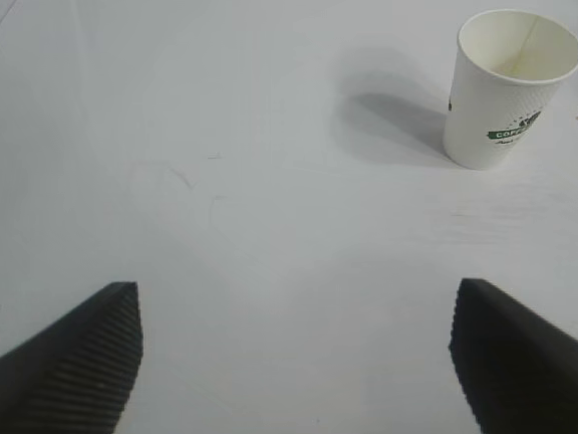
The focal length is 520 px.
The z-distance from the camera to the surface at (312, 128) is 18.8 inches.
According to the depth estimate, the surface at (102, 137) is 18.5 inches from the camera.
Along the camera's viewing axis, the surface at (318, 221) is 16.3 inches out.
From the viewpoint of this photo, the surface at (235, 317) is 14.5 inches away.
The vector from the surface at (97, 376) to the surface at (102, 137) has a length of 15.9 inches.
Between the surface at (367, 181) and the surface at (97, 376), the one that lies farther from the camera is the surface at (367, 181).
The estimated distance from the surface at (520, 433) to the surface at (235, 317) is 11.3 inches.
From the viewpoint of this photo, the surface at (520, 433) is 3.7 inches away.
